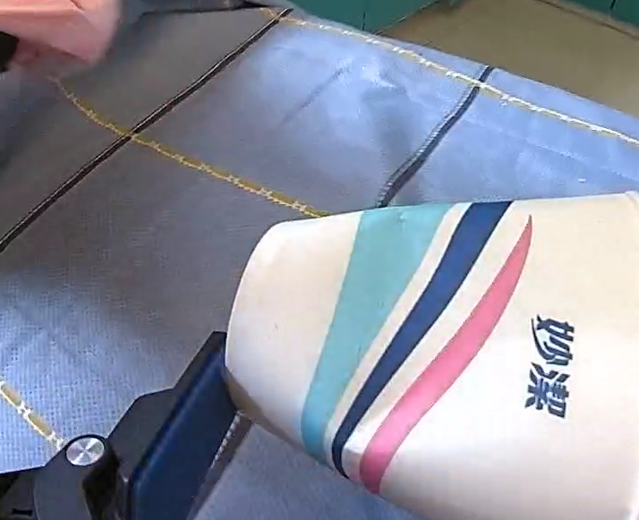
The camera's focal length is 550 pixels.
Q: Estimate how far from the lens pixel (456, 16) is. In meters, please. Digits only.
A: 1.374
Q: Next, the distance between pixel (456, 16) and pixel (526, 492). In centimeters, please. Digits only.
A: 151.0
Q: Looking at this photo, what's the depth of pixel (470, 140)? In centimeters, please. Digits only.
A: 29.9
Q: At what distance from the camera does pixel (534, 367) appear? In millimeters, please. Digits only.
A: 89
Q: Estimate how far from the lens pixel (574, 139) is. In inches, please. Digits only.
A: 11.7
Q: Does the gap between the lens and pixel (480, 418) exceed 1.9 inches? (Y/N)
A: Y
